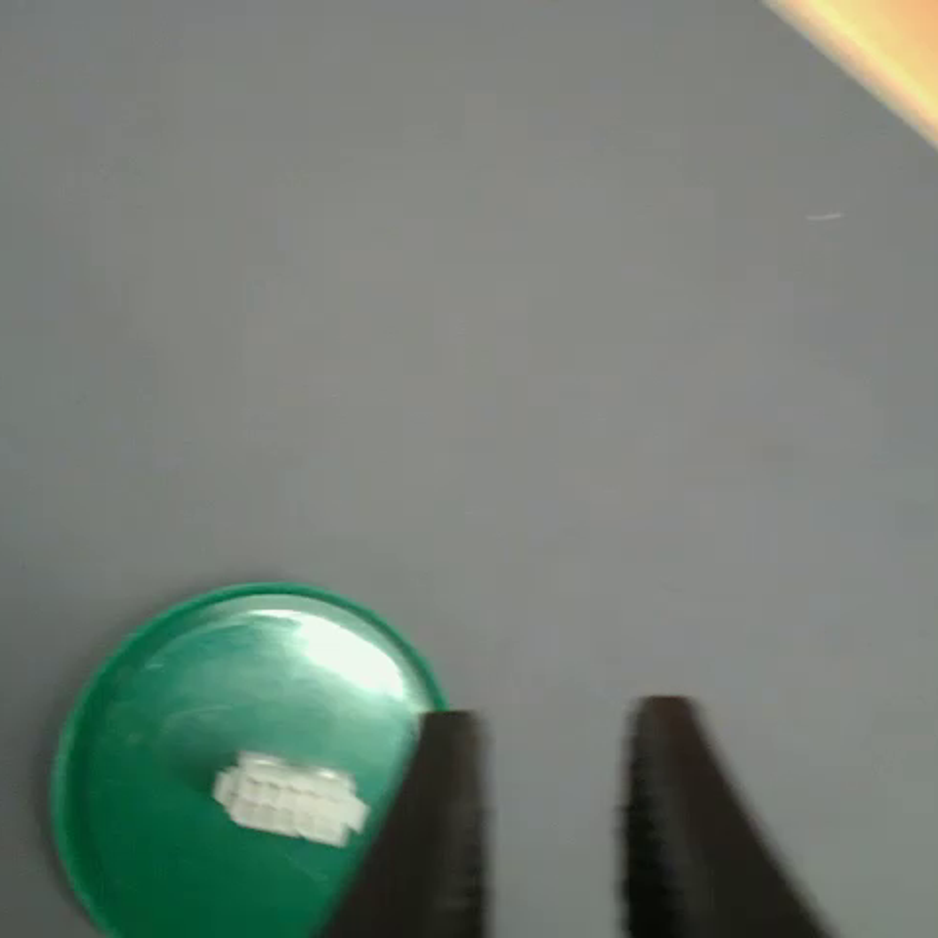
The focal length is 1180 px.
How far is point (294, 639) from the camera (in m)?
0.261
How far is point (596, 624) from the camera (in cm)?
27.5
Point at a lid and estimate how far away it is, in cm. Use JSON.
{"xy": [167, 702], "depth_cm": 25.5}
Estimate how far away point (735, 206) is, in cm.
28.6
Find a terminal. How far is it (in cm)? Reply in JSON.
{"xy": [286, 798], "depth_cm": 24.2}
